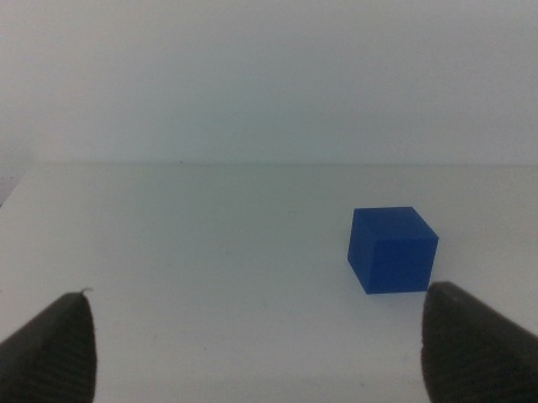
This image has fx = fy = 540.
Relative to the end effector, the blue cube @ 392,249 falls on the right.
The approach-axis offset between the TCP and the blue cube @ 392,249 is 26.8 centimetres.
